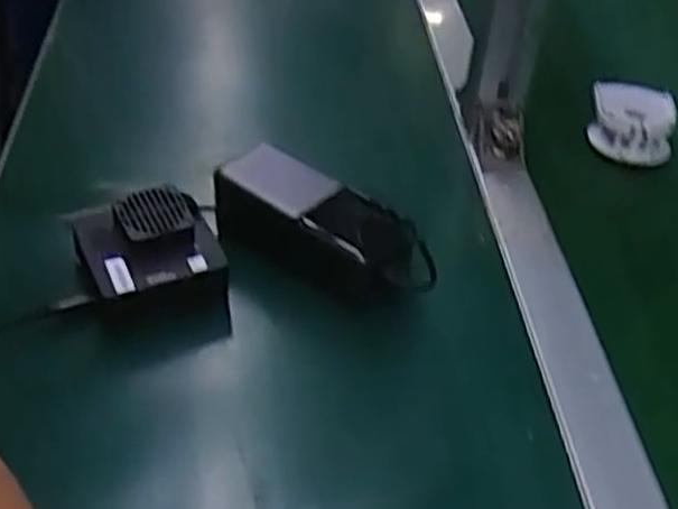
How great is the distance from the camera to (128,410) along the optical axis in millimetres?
494

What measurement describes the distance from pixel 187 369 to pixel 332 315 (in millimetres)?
93

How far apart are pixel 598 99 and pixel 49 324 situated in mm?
463

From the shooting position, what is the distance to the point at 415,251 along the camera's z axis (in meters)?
0.50

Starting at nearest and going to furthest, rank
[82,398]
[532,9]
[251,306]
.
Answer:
[82,398]
[251,306]
[532,9]

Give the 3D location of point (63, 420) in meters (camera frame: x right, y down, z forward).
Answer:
(-0.151, 0.091, 0.482)

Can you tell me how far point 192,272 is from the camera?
52.0cm

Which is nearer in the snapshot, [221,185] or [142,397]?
[142,397]

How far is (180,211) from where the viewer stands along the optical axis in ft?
1.74

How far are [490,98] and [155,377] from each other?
0.34 m

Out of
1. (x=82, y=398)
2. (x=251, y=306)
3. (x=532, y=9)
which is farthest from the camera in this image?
(x=532, y=9)

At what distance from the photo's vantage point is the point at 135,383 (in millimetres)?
508

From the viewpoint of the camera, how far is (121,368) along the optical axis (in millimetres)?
511

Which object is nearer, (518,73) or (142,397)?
(142,397)

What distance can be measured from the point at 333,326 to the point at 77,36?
0.93 m

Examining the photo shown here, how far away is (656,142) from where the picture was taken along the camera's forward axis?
2.260 feet

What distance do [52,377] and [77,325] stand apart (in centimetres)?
3.4

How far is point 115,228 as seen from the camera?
0.52 meters

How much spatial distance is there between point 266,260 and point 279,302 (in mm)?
29

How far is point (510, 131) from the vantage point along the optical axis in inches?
25.61

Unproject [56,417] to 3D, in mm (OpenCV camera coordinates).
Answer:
(-154, 89, 482)

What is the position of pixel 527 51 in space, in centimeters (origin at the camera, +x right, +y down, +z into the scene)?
(14.2, -15.3, 66.4)
